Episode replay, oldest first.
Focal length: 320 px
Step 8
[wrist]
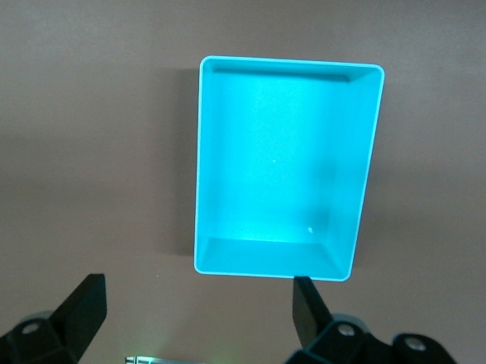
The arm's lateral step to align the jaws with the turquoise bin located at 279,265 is 10 cm to the right.
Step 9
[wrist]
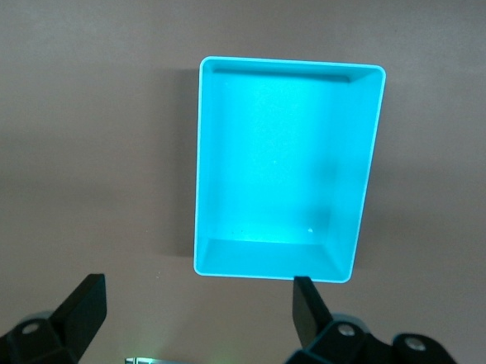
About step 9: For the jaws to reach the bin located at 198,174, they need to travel 2 cm to the left, 2 cm up and 28 cm forward.
